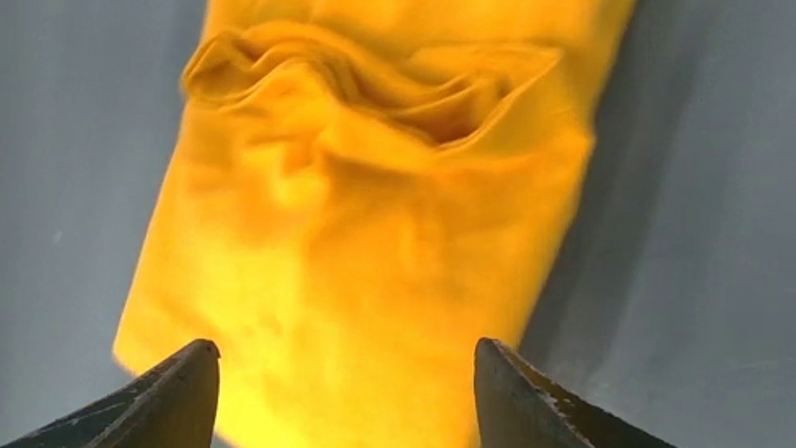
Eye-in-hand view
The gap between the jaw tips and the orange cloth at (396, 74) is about 94 millimetres.
